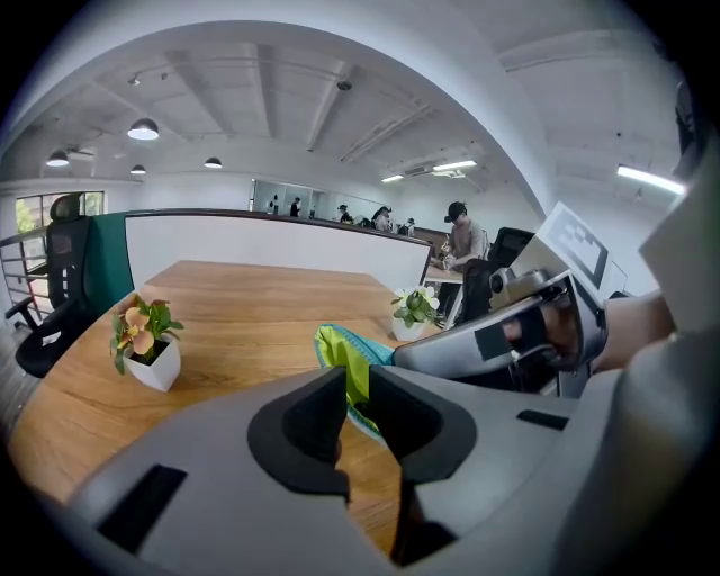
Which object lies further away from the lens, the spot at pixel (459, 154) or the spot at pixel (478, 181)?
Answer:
the spot at pixel (478, 181)
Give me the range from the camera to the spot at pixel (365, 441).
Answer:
about 0.18 meters
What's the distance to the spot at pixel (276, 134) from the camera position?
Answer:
about 3.63 meters
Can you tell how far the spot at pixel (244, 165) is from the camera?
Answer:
about 3.86 meters
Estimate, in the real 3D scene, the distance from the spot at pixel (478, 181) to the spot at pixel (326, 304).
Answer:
about 5.11 meters
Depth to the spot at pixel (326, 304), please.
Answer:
about 0.54 meters
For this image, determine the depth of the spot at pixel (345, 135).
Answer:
about 3.59 meters
